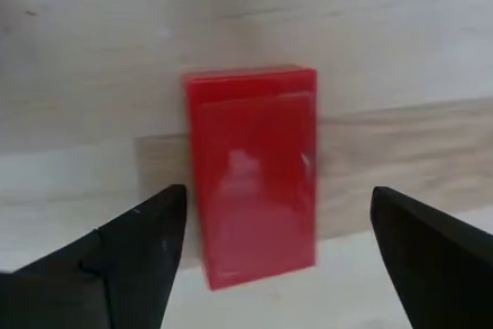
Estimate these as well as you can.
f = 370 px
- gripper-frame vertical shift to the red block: 0.6 inches up.
